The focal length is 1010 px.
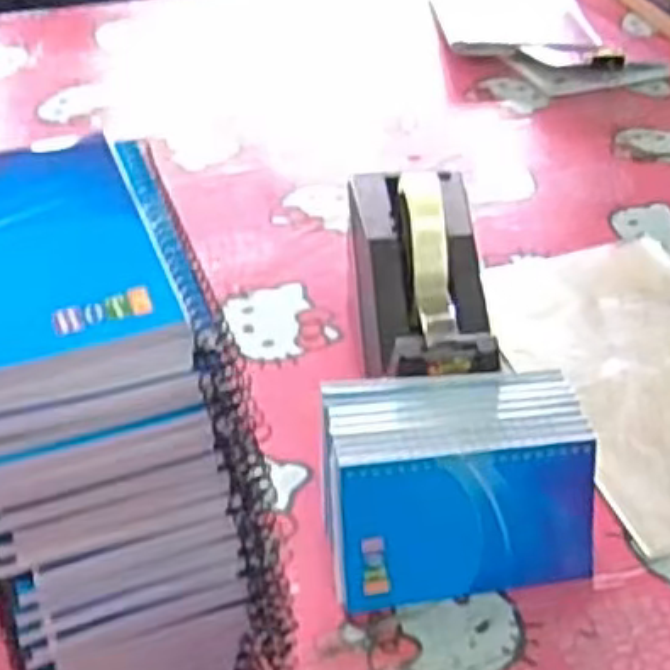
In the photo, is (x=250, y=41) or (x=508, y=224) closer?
(x=508, y=224)

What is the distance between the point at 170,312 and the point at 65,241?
5.7 cm

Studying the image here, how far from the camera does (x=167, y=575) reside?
1.343 ft

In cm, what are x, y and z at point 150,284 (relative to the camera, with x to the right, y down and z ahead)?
(-6.1, -1.8, 34.9)

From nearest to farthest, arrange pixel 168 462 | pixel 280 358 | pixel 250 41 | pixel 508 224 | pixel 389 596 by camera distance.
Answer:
pixel 168 462, pixel 389 596, pixel 280 358, pixel 508 224, pixel 250 41

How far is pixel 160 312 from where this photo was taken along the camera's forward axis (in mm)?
340

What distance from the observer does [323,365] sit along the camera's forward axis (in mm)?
673

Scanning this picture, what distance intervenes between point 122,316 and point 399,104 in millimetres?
673

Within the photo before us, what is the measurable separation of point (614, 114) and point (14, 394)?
75.7 cm

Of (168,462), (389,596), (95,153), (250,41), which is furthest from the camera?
(250,41)

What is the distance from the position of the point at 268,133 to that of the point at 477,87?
225 mm

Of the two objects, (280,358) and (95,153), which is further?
(280,358)

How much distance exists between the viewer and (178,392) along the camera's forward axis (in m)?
0.348

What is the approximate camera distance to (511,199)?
0.824 metres

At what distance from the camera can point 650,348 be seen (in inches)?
26.63

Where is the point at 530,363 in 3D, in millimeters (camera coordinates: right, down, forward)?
(131, 19, 671)

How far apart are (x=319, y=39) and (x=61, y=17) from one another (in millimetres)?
288

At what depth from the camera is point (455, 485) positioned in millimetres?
514

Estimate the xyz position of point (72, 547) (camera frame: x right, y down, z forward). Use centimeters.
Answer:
(-9.3, 7.5, 38.5)

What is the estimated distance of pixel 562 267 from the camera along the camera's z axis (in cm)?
74.2

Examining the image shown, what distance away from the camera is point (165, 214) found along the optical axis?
395 mm

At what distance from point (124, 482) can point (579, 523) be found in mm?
259
